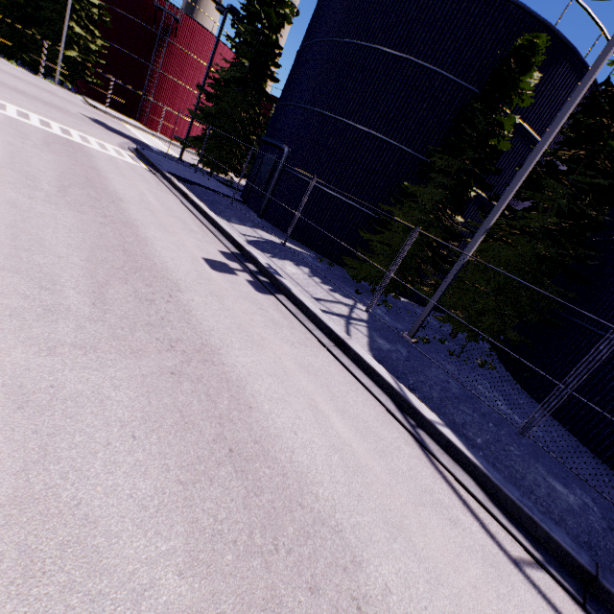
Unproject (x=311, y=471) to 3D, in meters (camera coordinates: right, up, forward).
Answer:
(0.05, -1.94, 3.61)

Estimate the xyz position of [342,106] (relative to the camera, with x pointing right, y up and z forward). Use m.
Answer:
(1.66, 9.53, 14.55)

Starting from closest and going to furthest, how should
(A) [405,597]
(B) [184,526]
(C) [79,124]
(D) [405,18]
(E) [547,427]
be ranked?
(B) [184,526] < (A) [405,597] < (E) [547,427] < (D) [405,18] < (C) [79,124]

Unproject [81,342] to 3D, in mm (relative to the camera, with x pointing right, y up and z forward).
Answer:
(-2705, -431, 3676)

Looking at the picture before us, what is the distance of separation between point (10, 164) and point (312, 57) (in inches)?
582

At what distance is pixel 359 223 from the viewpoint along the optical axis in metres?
15.1

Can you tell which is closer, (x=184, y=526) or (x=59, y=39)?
(x=184, y=526)

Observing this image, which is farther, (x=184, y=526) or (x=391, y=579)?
(x=391, y=579)

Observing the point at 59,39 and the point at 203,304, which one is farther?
the point at 59,39

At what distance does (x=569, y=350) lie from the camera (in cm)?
1038

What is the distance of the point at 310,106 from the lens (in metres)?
15.6

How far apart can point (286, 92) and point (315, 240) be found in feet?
30.3

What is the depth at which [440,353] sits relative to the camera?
10.3 m

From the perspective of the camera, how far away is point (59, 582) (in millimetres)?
1928

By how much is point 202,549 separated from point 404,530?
2.30 metres

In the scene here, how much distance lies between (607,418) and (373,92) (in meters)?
14.8

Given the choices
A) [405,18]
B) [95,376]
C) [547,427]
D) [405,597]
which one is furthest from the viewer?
[405,18]

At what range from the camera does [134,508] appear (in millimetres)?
2461

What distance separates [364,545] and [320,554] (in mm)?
544

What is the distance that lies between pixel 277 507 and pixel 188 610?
108 centimetres

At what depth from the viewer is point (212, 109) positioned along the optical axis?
2109 centimetres

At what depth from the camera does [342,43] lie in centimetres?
1453

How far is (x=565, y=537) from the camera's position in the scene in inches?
170
